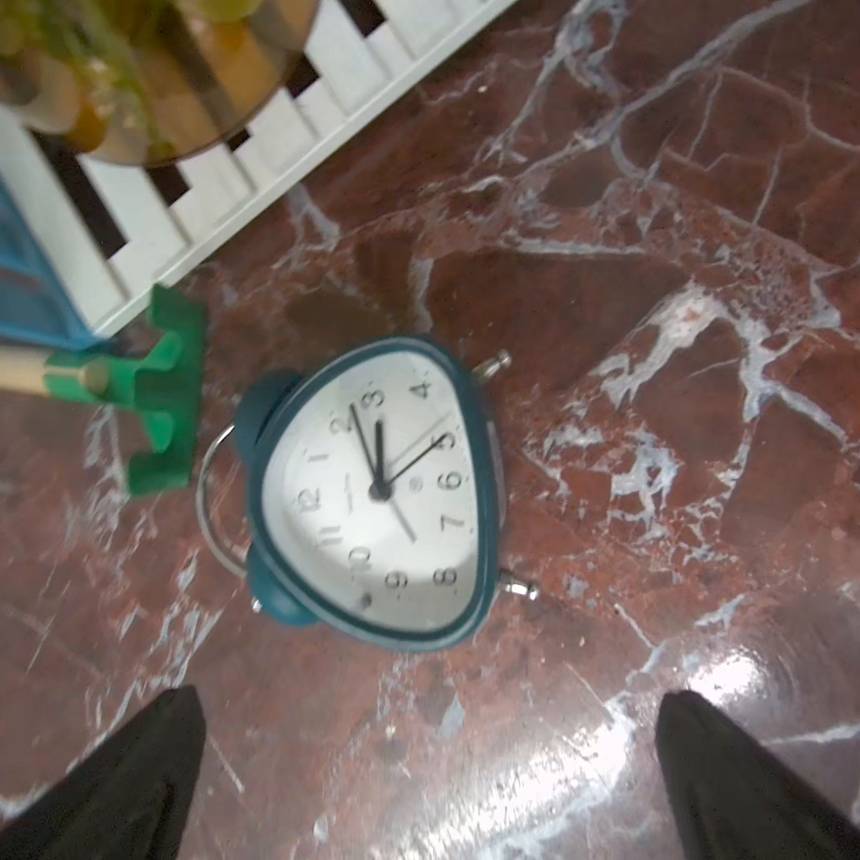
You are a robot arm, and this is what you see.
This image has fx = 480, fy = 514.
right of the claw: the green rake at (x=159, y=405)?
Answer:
no
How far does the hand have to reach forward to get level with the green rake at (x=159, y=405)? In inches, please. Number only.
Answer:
4.1
